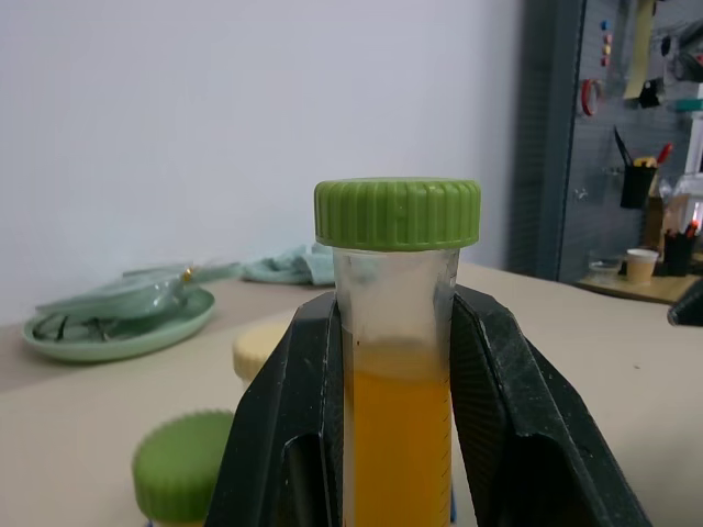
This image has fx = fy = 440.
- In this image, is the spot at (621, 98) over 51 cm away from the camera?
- Yes
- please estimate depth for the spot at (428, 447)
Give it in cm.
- 9.3 cm
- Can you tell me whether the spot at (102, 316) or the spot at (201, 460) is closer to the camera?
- The spot at (201, 460)
